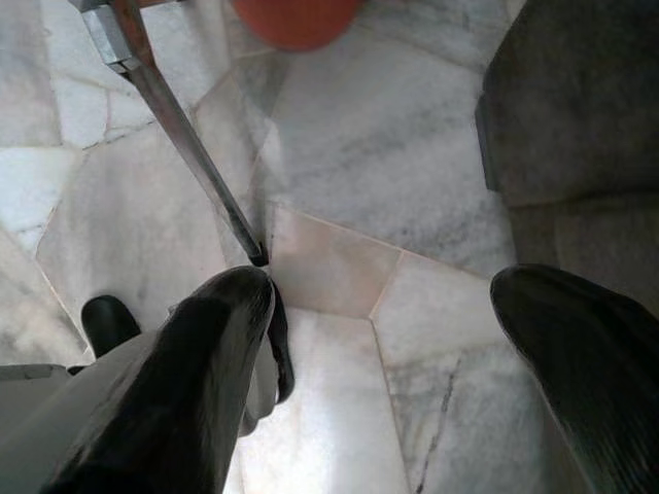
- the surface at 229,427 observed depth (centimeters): 7.7
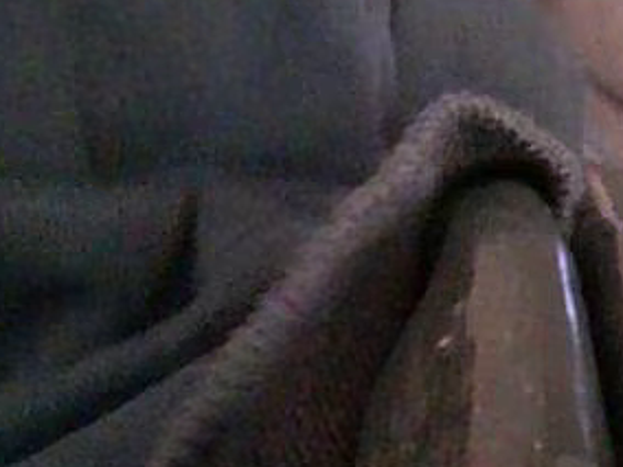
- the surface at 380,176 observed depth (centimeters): 7.7
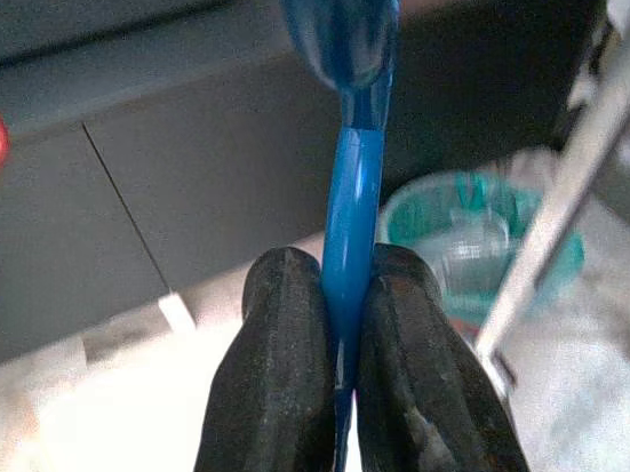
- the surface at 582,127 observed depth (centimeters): 29.7
